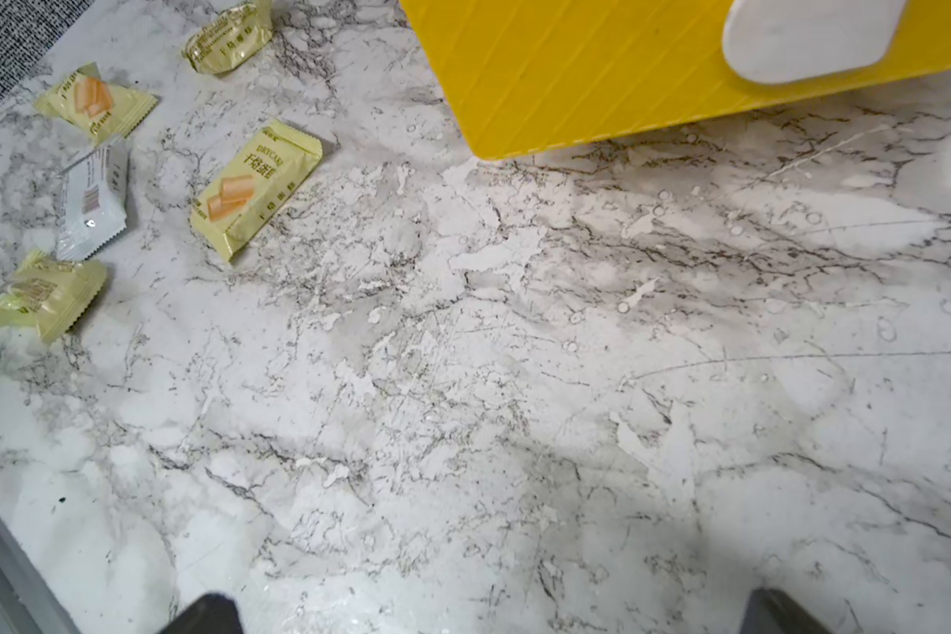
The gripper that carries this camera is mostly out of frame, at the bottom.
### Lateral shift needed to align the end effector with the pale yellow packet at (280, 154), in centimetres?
12.8 left

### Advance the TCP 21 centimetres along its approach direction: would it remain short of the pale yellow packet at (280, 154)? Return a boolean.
true

